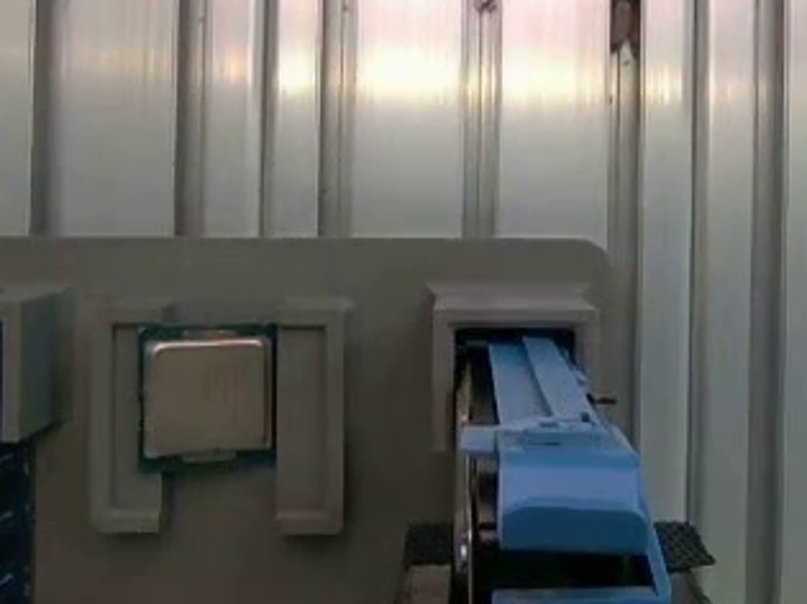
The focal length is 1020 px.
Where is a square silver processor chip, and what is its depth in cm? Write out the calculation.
Location: (206, 385)
Edges: (142, 395), (270, 395)
Size in pixels = 270 − 142 = 128 px
Physical size ≈ 3.2 cm
Depth = focal length × physical size / size in pixels = 1020 × 3.2 / 128 = 25.5 cm
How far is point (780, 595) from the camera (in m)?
0.280
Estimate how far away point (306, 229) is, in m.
0.280
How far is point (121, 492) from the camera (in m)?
0.262
